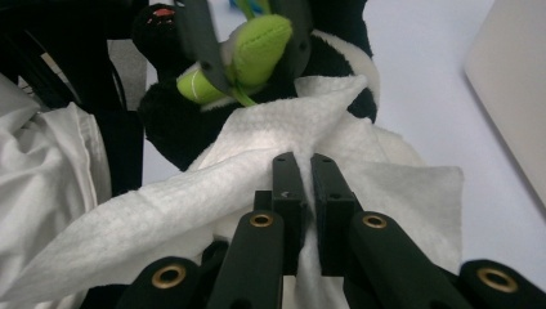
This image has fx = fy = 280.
### Depth of point (399, 246) from the viewer? Answer in cm. Tell me briefly.
5.9 cm from the camera.

### What's the z-distance of point (517, 137) from the camera? Answer in cm. Tell me briefly.
The depth is 22.0 cm.

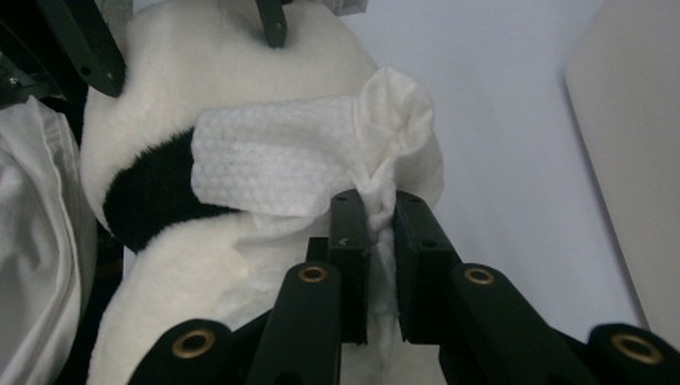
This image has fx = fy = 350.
### Depth of point (570, 124) from the viewer? Answer in cm. Tell me briefly.
25.5 cm from the camera.

### What's the z-distance of point (441, 66) from the camera? Answer in cm. Tell me briefly.
The depth is 28.2 cm.

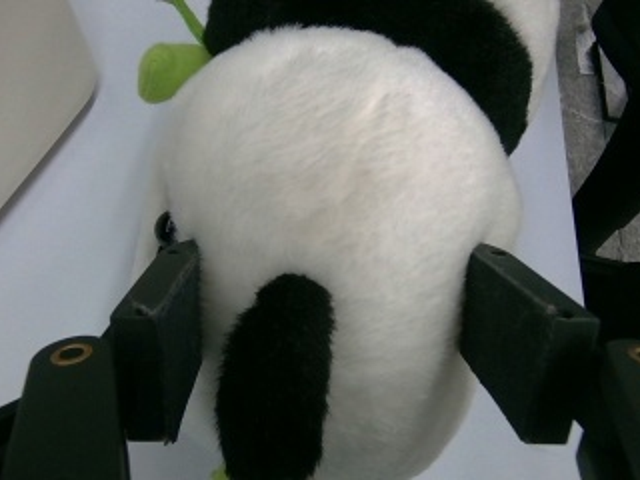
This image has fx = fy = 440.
### Depth of point (33, 315) from the viewer? Answer in cm. Tell me briefly.
19.9 cm from the camera.

### What's the z-distance of point (9, 159) from the camera? Answer in cm. Tell me briefly.
The depth is 20.4 cm.

